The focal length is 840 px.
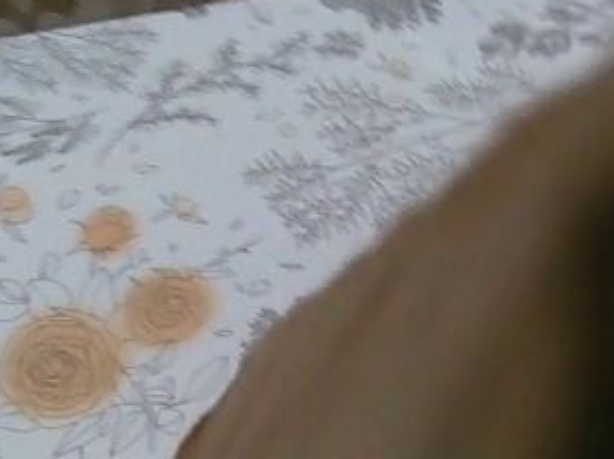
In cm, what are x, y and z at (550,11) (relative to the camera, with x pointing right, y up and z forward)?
(11.3, 10.0, 40.5)

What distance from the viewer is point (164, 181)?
1.056 ft

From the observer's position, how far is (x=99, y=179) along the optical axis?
319 mm

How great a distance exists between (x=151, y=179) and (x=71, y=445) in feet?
0.36

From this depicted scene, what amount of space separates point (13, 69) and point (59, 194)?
0.07 m

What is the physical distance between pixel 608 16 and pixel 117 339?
27.8cm

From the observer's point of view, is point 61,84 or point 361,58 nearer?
point 61,84

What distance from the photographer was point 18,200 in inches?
12.18

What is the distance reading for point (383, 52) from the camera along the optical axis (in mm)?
376

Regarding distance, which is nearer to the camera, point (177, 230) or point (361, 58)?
point (177, 230)

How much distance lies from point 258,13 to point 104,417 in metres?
0.20

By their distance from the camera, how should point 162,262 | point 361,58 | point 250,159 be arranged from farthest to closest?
1. point 361,58
2. point 250,159
3. point 162,262

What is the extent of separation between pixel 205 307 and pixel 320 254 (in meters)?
0.05

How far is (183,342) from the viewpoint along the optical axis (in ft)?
0.93

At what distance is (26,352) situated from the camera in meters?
0.28

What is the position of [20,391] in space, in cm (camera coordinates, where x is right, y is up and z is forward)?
(-9.3, -5.3, 26.6)

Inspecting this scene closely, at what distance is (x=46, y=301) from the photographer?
286 millimetres

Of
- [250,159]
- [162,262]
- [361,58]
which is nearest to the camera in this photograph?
[162,262]

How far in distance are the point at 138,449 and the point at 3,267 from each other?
0.277 ft

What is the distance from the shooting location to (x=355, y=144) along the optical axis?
0.34 metres

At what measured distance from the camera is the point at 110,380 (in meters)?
0.27

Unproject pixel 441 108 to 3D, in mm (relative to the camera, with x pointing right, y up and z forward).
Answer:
(56, 50, 360)
